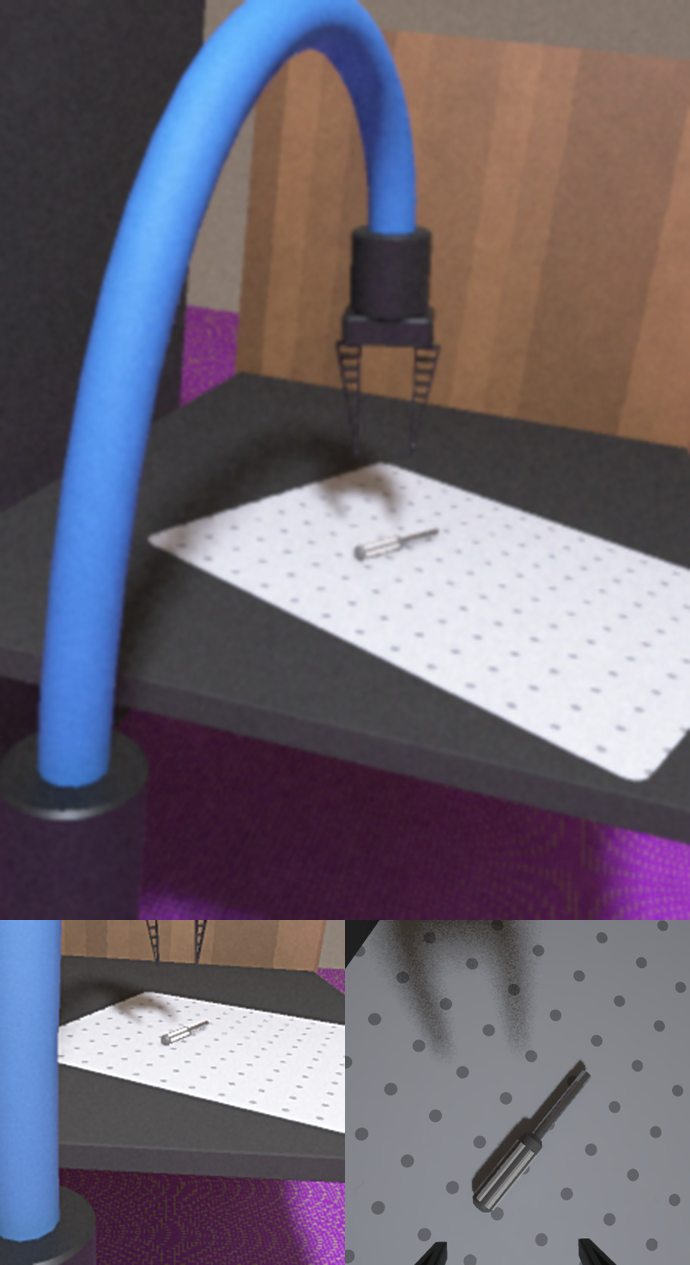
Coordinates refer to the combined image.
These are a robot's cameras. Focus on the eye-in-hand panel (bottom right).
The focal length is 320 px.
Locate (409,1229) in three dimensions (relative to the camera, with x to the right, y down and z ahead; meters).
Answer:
(-0.076, 0.095, 0.222)

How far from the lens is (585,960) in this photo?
0.253 m

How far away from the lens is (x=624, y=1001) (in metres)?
0.254

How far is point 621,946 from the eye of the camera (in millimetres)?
257

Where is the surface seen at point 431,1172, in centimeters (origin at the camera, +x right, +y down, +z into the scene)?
(-6.1, 5.7, 22.7)

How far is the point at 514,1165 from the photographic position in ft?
0.712

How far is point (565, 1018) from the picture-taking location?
0.247 meters

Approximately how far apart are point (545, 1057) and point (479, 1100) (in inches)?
2.33

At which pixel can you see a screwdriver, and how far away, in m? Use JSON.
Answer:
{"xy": [522, 1152], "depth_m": 0.218}

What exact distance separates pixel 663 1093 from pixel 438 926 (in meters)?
0.214

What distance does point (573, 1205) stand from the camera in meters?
0.236

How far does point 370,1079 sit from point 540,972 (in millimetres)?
150

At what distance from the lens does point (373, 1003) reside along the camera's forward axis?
0.759 feet

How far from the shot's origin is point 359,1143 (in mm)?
222

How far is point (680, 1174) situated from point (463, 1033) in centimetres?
19.6
